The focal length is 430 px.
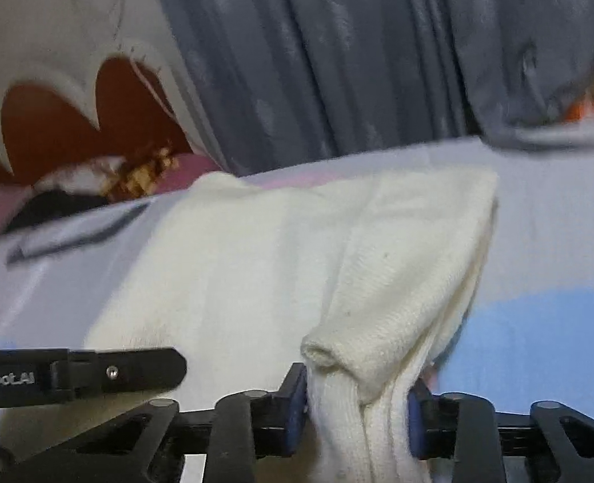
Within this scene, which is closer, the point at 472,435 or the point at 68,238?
the point at 472,435

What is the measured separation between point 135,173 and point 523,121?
3.694 feet

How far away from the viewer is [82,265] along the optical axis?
37.1 centimetres

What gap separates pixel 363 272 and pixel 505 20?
100.5 centimetres

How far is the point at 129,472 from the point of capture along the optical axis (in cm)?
6.0

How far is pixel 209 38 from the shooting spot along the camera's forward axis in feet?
3.72

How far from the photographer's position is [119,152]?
1.47 metres

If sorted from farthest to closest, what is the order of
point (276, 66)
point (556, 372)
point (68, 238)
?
point (276, 66)
point (68, 238)
point (556, 372)

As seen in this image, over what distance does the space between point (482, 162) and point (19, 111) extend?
74.41 inches

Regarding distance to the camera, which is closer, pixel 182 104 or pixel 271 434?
pixel 271 434

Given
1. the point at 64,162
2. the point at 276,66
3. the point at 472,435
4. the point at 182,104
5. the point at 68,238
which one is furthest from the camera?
the point at 64,162

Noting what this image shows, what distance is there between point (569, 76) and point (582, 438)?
3.564 ft

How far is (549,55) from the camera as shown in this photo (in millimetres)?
839

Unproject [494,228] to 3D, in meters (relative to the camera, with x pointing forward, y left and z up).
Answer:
(0.209, -0.105, 0.008)

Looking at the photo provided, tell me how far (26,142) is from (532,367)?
6.521 ft

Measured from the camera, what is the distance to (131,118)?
4.546ft

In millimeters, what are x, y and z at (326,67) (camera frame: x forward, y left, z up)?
(1093, -70, 477)

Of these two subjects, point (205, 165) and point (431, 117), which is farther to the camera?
point (205, 165)

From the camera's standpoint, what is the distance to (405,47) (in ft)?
3.45

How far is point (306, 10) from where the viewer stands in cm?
100.7

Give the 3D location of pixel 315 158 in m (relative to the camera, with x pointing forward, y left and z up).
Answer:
(1.263, -0.053, 0.250)

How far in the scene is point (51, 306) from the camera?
337mm

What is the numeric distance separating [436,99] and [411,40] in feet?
0.59
